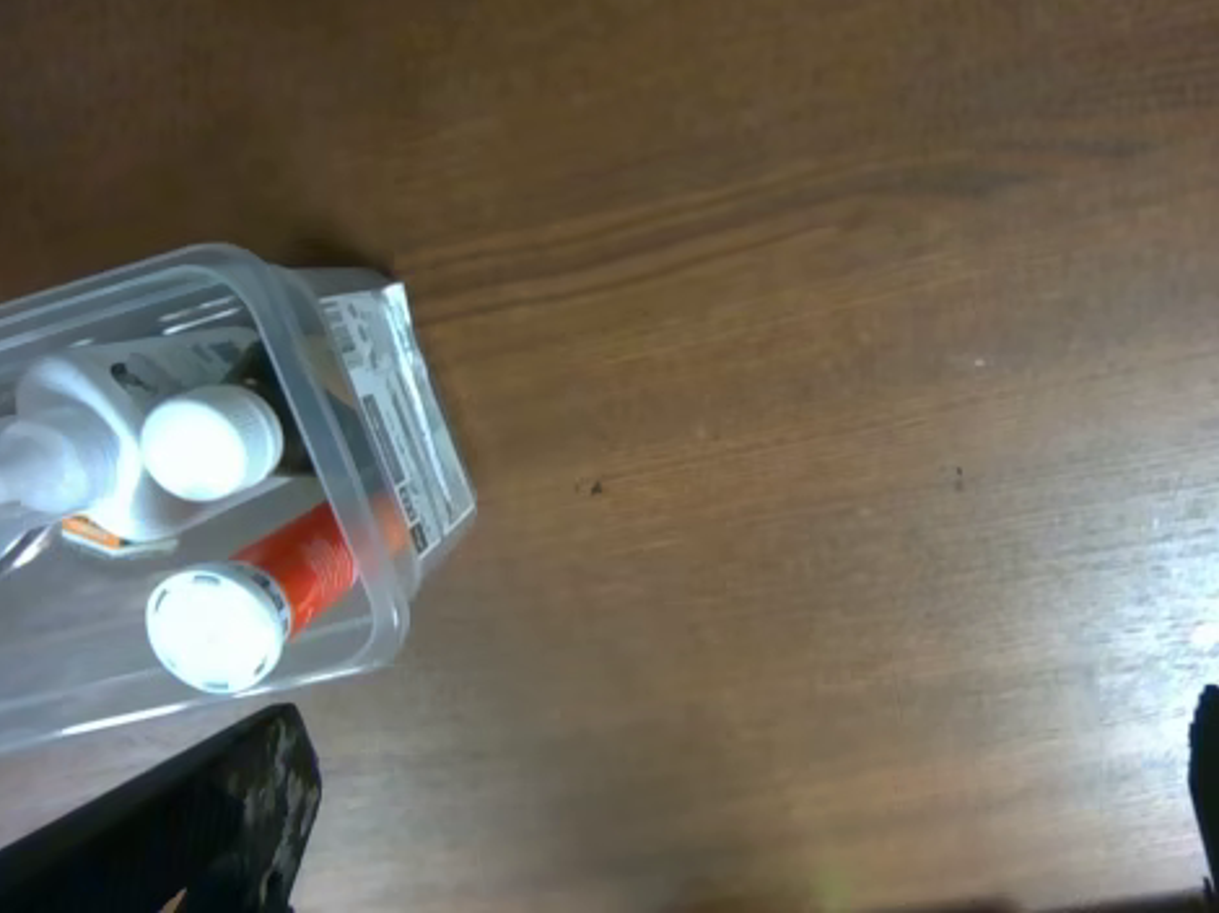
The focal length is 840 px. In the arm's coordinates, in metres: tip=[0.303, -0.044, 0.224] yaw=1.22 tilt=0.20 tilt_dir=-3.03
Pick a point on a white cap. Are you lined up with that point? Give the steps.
White cap: at (211, 442)
Going straight down, the gripper lands at: (778, 386)
Gap right in the picture ≈ -0.147 m
Gap up in the picture ≈ 0.002 m
Picture right, in the arm's axes = (cos(yaw), sin(yaw)) = (cos(1.22), sin(1.22)) = (0.344, 0.939)
Picture up, in the arm's axes = (-sin(yaw), cos(yaw)) = (-0.939, 0.344)
Move = gap right · picture right + gap up · picture up = -0.147 · (0.344, 0.939) + 0.002 · (-0.939, 0.344) = (-0.052, -0.137) m
Target = tip + move = (0.303, -0.044) + (-0.052, -0.137) = (0.251, -0.181) m
Length of the move = √((-0.052)² + (-0.137)²) = 0.147 m
Lined up (within 0.02 m)? 0.147 ≥ 0.02, so no
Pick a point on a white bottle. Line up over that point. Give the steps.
White bottle: at (60, 468)
Going straight down, the gripper lands at: (778, 386)
Gap right in the picture ≈ -0.190 m
Gap up in the picture ≈ -0.007 m
Picture right, in the arm's axes = (cos(yaw), sin(yaw)) = (cos(1.22), sin(1.22)) = (0.344, 0.939)
Picture up, in the arm's axes = (-sin(yaw), cos(yaw)) = (-0.939, 0.344)
Move = gap right · picture right + gap up · picture up = -0.190 · (0.344, 0.939) + (-0.007) · (-0.939, 0.344) = (-0.059, -0.181) m
Target = tip + move = (0.303, -0.044) + (-0.059, -0.181) = (0.244, -0.225) m
Length of the move = √((-0.059)² + (-0.181)²) = 0.190 m
Lined up to begin with (within 0.02 m)? 0.190 ≥ 0.02, so no
